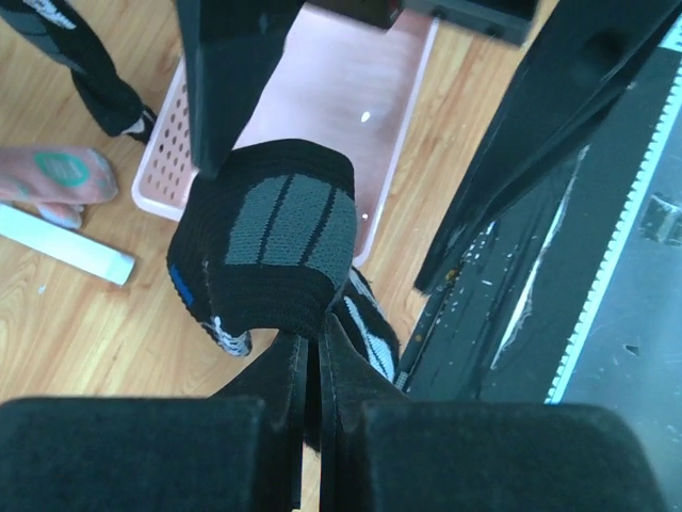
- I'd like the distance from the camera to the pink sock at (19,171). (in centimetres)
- The camera is 38.9 centimetres from the pink sock at (19,171).
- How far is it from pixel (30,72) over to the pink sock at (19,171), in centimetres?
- Around 18.1 centimetres.
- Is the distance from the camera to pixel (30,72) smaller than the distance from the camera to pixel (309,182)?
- Nope
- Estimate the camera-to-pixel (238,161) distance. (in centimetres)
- 16.3 centimetres.
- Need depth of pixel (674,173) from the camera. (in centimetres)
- Maybe 45.7 centimetres.
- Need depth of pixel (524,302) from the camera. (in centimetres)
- 44.1 centimetres, roughly.
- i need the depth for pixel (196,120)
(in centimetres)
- 15.0 centimetres or so.
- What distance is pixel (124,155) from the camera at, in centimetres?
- Around 47.6 centimetres.
